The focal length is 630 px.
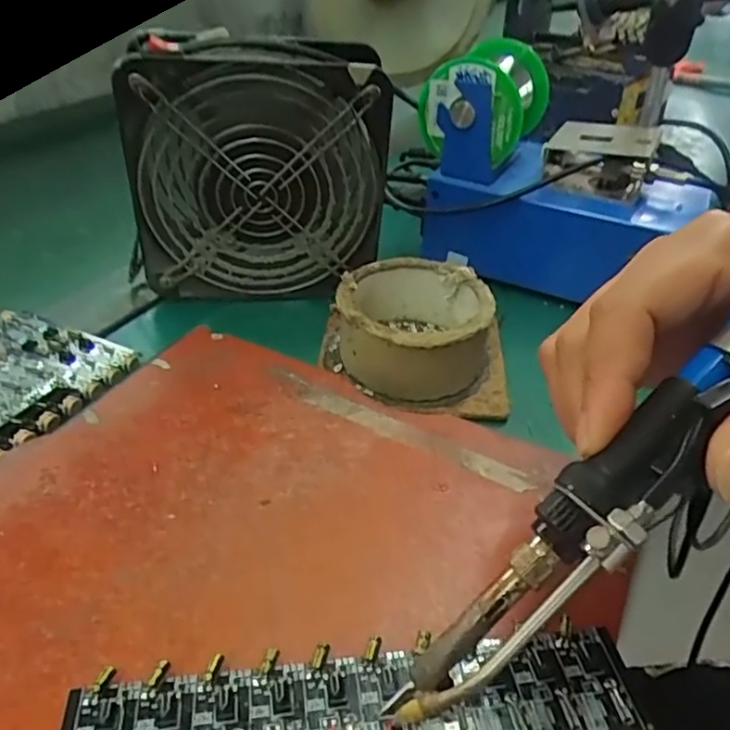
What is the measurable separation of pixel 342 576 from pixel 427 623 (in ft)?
0.109

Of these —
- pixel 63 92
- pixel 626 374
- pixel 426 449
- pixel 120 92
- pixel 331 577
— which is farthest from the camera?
pixel 63 92

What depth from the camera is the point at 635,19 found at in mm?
661

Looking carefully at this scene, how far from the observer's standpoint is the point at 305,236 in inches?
15.68

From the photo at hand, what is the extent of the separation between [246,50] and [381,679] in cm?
30.9

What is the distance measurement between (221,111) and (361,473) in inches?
8.33

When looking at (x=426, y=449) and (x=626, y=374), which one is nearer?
(x=626, y=374)

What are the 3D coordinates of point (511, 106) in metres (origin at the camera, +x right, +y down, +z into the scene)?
(0.092, -0.163, 0.396)

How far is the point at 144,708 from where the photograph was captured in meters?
0.179

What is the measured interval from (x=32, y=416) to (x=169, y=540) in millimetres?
126

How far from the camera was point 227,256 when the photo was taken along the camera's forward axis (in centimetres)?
40.0

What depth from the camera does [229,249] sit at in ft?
1.300

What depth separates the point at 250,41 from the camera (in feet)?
1.161

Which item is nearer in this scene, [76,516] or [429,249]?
[76,516]

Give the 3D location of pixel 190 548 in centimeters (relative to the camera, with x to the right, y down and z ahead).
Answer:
(-6.3, 6.6, 22.6)

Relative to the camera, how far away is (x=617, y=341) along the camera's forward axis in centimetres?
18.0

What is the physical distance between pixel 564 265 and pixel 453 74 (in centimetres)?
15.9

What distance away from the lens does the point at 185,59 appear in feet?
1.078

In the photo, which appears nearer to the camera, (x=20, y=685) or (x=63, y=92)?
(x=20, y=685)

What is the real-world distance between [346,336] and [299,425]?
8.3 centimetres

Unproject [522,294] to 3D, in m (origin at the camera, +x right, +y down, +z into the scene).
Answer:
(0.112, -0.050, 0.448)

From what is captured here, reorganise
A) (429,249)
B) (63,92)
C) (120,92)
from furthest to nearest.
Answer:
(63,92), (429,249), (120,92)

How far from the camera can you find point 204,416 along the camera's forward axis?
11.14 inches
